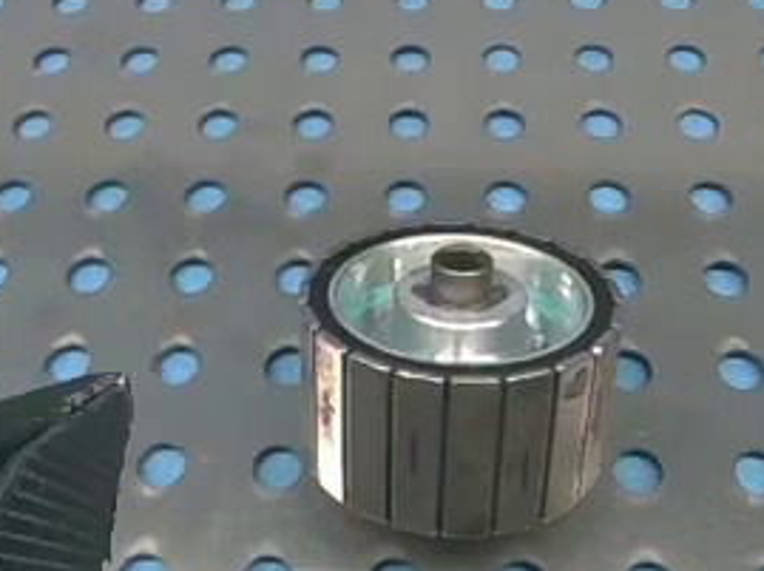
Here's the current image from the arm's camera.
Grasp planning: width of the upright metal roller at pixel <461, 382>?
Answer: 3.6 centimeters.
How far into the scene is the upright metal roller at pixel <461, 382>, counting from the camera?
Answer: 12.8 centimeters.
